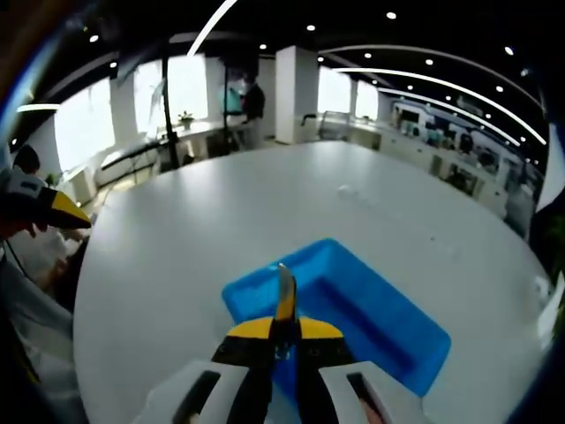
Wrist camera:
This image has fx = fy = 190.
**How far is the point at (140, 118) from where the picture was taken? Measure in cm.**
237.7 centimeters

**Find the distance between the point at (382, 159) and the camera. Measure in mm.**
715 millimeters

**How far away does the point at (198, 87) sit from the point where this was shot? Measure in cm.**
266.5 centimeters

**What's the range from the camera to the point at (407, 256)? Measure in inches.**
9.5 inches

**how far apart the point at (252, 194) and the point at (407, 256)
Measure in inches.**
12.5 inches

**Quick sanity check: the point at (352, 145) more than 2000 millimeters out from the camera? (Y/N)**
N

